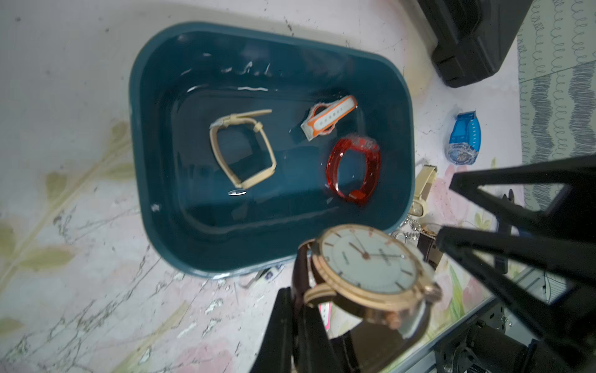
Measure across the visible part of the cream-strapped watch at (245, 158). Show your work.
True size ≈ 6.4 cm
Edge pixels: (239, 113), (249, 187)
Size in pixels = √((249 - 239)² + (187 - 113)²) = 75 px
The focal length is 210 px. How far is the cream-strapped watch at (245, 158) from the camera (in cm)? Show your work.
Distance = focal length × true size / size in pixels = 210 × 6.4 / 75 = 17.9 cm
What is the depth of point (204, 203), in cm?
19.8
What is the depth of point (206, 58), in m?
0.165
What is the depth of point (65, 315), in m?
0.164
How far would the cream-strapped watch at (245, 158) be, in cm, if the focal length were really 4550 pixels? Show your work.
Distance = focal length × true size / size in pixels = 4550 × 6.4 / 75 = 388.3 cm
